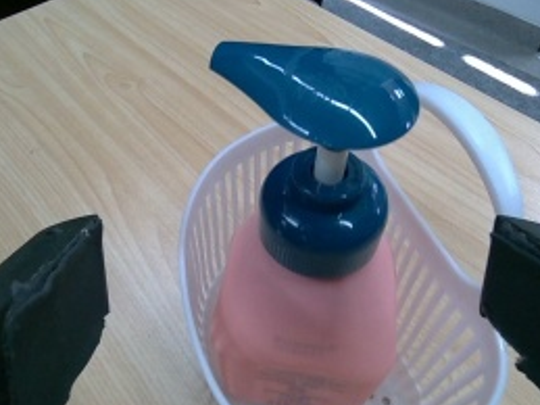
Who's closer to the camera, the spot at (119, 345) or the pink soap bottle located at (303, 326)?
the pink soap bottle located at (303, 326)
How far is the pink soap bottle located at (303, 326) from the spot at (390, 393)?
about 10.4 centimetres
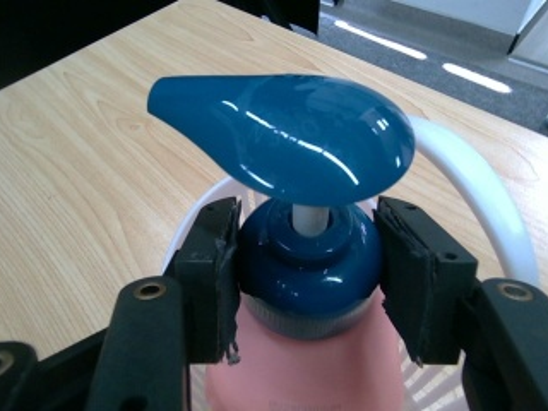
Who's closer to the camera, the pink pump bottle located at (307, 367) or the spot at (127, 264)?
the pink pump bottle located at (307, 367)
How far is the pink pump bottle located at (307, 367) from the spot at (439, 38)?
about 165.4 centimetres
